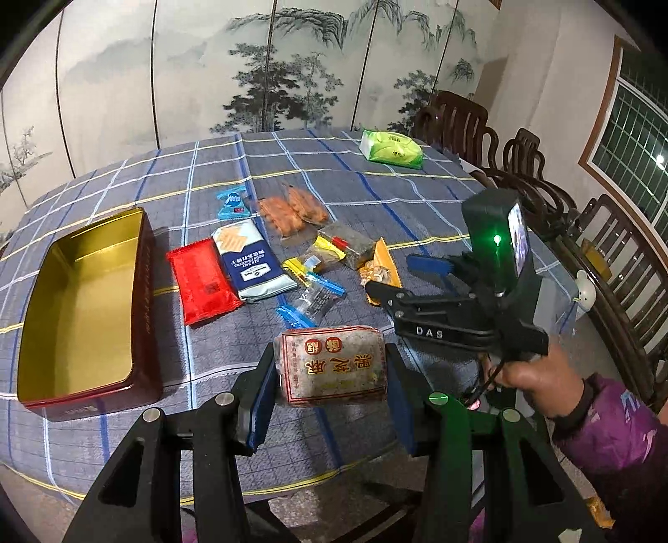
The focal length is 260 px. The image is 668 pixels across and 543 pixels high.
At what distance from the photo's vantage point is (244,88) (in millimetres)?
807

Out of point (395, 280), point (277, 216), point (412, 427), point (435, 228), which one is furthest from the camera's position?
point (435, 228)

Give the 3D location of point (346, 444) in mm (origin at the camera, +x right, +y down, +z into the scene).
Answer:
(11, 126, 174)

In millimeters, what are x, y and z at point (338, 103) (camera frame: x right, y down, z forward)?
(29, -894, 1050)

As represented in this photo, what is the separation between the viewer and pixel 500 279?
138 millimetres

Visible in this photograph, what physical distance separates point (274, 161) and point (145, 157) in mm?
357

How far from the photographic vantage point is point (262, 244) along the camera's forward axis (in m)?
0.282

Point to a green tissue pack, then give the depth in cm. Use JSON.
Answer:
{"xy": [390, 149], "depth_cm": 50.8}

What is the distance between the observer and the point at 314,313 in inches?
9.56

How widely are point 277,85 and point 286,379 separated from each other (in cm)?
119.4

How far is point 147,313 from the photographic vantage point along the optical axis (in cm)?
19.8

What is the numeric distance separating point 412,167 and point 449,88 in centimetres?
126.2

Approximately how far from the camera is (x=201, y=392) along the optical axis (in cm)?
18.2

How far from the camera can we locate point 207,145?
1.649 feet

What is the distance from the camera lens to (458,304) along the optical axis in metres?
0.182

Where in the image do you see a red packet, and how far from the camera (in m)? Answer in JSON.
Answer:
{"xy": [203, 284], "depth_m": 0.238}

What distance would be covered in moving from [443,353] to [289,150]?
0.500 meters

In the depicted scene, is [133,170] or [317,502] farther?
[317,502]

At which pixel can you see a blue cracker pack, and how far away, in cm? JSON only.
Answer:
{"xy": [251, 263], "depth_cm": 26.2}

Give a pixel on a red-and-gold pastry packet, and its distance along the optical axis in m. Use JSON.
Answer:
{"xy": [333, 364], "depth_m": 0.099}

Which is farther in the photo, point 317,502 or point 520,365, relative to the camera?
point 317,502
